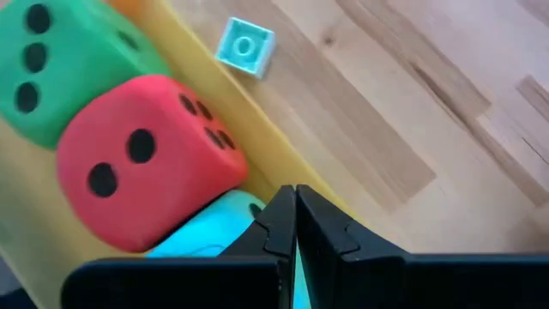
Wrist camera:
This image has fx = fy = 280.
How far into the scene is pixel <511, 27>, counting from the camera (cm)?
It's 18.4 centimetres away.
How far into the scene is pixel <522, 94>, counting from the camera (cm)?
It's 18.4 centimetres away.
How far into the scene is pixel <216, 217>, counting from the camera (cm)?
It's 13.8 centimetres away.
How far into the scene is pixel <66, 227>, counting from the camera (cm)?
It's 21.8 centimetres away.
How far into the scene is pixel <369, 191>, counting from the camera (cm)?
It's 20.3 centimetres away.
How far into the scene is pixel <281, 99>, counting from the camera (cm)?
It's 21.2 centimetres away.
